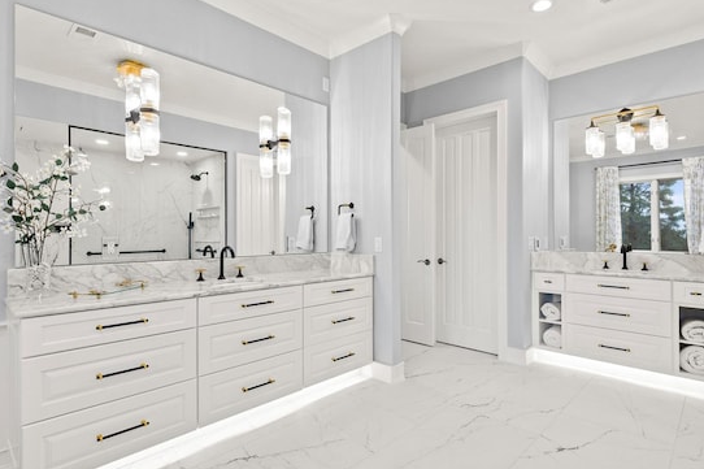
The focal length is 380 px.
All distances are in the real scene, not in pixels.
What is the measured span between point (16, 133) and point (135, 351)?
4.16 feet

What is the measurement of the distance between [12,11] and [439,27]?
2.88m

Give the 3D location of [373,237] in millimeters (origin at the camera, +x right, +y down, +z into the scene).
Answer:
(177, 19, 3196)

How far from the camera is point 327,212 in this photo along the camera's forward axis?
11.3 ft

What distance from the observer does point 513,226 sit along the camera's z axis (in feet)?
11.7

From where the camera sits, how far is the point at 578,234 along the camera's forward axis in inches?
147

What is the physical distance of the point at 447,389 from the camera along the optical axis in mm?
2952

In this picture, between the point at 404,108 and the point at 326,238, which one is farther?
the point at 404,108

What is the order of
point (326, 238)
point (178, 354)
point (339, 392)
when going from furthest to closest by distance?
point (326, 238)
point (339, 392)
point (178, 354)

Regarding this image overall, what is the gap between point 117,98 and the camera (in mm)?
2304

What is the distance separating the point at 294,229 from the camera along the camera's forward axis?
129 inches

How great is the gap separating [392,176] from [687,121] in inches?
101

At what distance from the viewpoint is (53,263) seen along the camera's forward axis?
2075mm

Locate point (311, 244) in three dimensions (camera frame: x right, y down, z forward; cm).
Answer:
(-36, 9, 337)

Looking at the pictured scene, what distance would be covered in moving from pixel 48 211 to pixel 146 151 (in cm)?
65

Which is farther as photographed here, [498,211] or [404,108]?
[404,108]

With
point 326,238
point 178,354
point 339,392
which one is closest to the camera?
point 178,354

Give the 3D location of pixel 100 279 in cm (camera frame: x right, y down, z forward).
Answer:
(-145, 26, 221)

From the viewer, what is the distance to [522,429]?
2.33m

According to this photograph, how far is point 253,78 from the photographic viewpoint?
294cm

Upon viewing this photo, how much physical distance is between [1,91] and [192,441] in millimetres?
2074

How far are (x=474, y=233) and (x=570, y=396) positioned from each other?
66.7 inches

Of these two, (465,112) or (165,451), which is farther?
(465,112)
